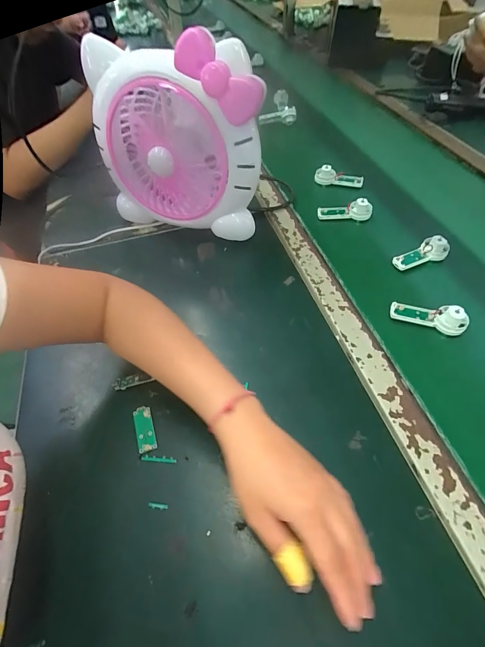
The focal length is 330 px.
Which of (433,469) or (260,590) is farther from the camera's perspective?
(433,469)

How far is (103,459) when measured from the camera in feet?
1.138

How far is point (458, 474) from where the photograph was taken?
0.325 meters

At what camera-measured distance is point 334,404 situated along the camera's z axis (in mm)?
371

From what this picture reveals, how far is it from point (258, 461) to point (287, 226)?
0.428 m

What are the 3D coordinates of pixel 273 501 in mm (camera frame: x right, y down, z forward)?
(22, 127, 233)

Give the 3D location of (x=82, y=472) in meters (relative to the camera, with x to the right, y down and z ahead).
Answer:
(-0.167, 0.155, 0.339)

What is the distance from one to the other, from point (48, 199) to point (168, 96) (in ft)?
1.156

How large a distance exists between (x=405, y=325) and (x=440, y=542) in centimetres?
25.3

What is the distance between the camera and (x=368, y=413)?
362 mm

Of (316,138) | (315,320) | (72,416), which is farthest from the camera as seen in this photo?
(316,138)

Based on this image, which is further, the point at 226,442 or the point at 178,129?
the point at 178,129

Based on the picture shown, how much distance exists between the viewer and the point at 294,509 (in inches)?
8.93

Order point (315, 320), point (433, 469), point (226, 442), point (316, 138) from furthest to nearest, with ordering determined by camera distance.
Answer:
point (316, 138)
point (315, 320)
point (433, 469)
point (226, 442)

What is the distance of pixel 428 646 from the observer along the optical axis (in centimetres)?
25.4

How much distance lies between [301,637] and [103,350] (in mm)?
345

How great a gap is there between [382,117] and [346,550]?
98.8 cm

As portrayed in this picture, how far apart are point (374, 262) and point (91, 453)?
0.469 m

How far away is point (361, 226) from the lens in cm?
56.9

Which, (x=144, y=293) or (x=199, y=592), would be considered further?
(x=144, y=293)

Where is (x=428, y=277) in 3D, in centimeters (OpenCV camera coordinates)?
(28.0, -6.9, 48.9)

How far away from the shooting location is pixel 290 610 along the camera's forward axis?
269mm

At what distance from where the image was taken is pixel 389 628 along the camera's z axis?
0.259 meters
